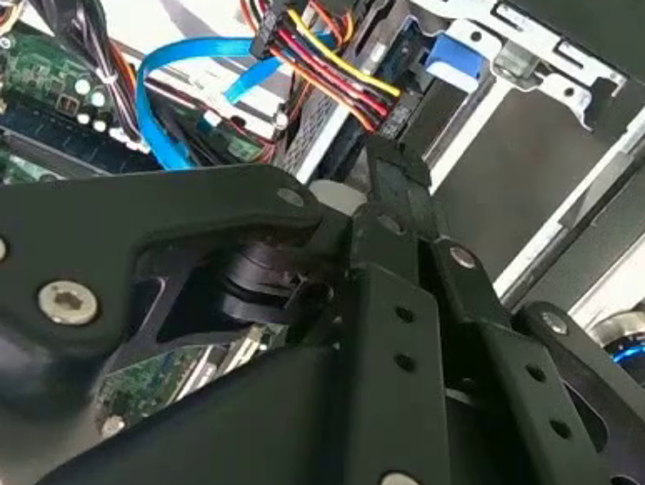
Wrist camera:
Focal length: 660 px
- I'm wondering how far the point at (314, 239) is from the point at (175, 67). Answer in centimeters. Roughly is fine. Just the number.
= 24
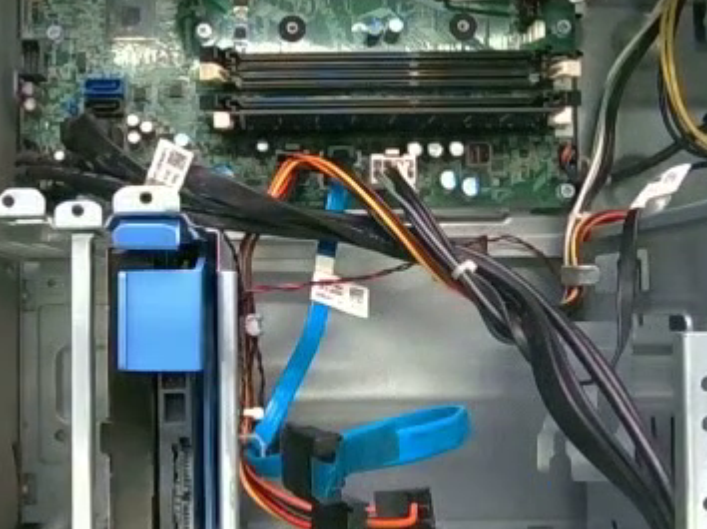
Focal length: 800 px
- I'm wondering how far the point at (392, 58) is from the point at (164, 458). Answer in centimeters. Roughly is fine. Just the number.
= 21
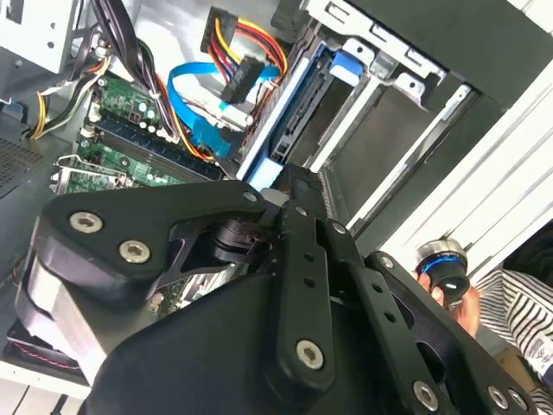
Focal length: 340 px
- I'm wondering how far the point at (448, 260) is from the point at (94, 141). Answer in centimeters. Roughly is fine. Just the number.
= 43
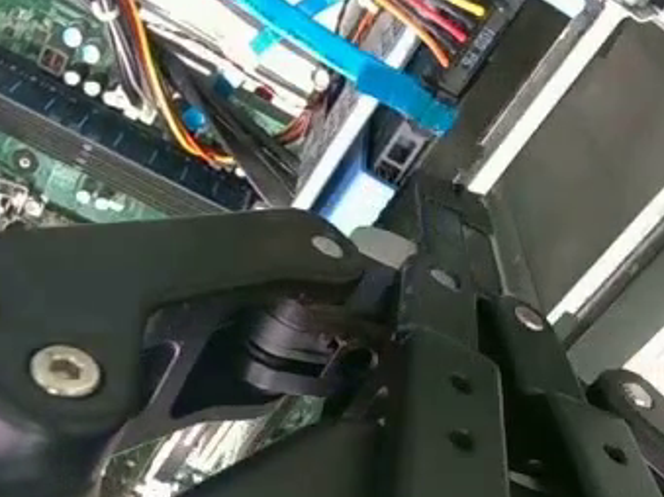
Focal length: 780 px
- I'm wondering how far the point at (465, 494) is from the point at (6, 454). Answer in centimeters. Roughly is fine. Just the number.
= 4
